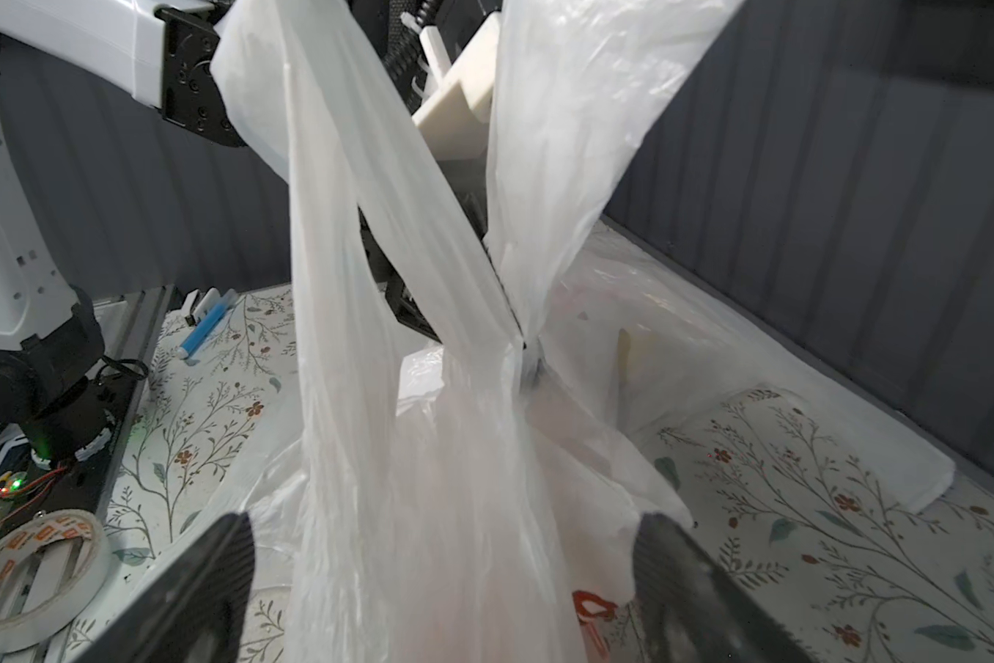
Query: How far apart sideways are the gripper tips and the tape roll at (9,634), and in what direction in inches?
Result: 12.2 inches left
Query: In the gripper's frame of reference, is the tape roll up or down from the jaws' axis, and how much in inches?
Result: 11.2 inches down
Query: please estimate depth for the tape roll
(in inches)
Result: around 13.6 inches
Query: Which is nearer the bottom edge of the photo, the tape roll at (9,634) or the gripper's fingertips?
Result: the tape roll at (9,634)
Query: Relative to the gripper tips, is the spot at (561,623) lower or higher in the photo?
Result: lower
